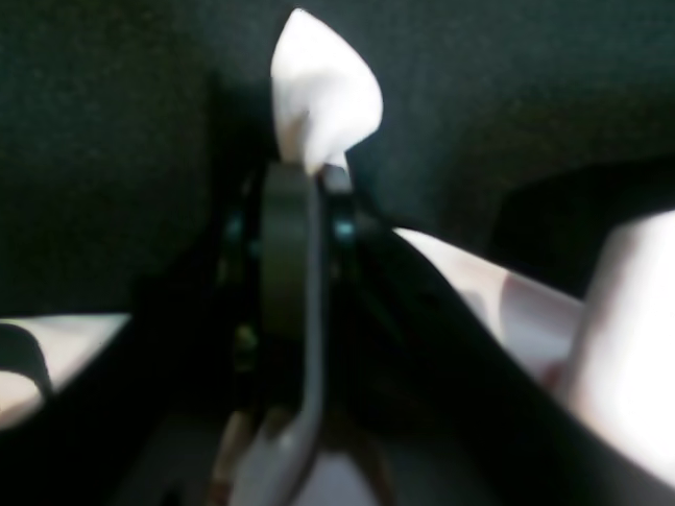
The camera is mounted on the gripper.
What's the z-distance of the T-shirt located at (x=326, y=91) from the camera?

0.112 meters

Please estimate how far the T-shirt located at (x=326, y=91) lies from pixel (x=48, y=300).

0.075 meters

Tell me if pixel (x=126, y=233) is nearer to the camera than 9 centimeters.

no

